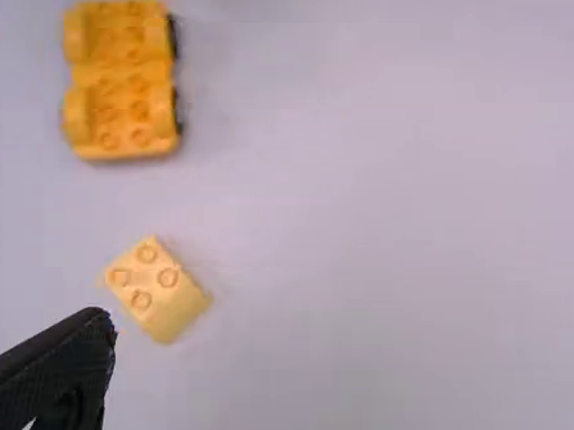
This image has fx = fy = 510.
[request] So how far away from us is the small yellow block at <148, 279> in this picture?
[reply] Approximately 25.1 cm.
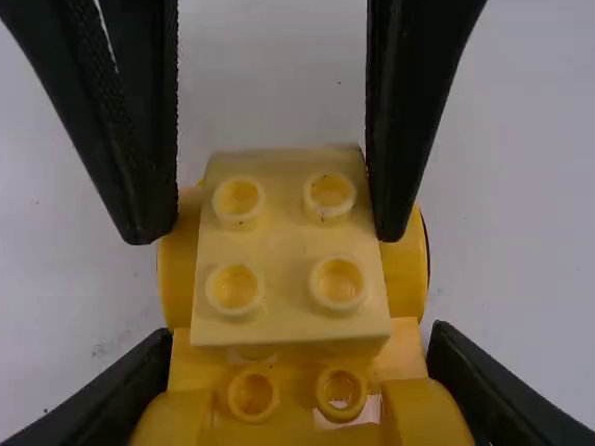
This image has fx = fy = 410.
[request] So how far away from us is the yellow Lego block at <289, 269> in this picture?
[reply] Approximately 7.2 cm.
